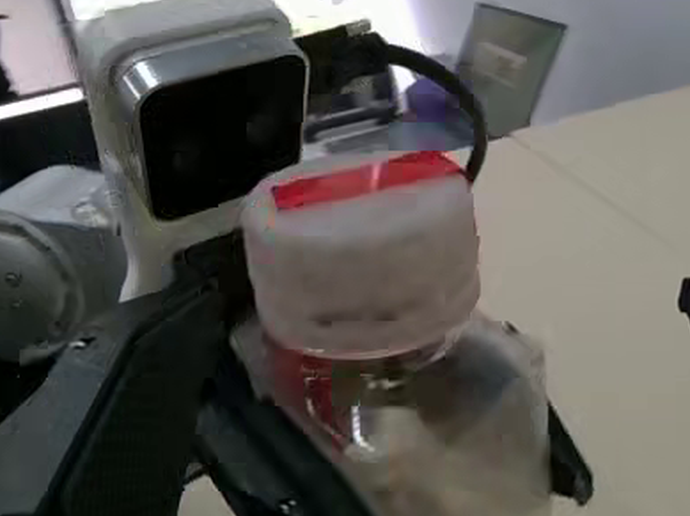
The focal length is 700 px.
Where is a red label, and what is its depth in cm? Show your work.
Pixel: (421, 165)
Edges: (275, 198), (452, 160)
Size in pixels = sqrt((452 - 275)**2 + (198 - 160)**2) = 181 px
Real size ~ 3.1 cm
Depth = focal length * real size / size in pixels = 700 * 3.1 / 181 = 12.0 cm
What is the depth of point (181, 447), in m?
0.084
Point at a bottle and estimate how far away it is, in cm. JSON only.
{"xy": [394, 328], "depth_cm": 10.9}
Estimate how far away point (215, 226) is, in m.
0.173
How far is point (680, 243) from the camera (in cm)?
49.6
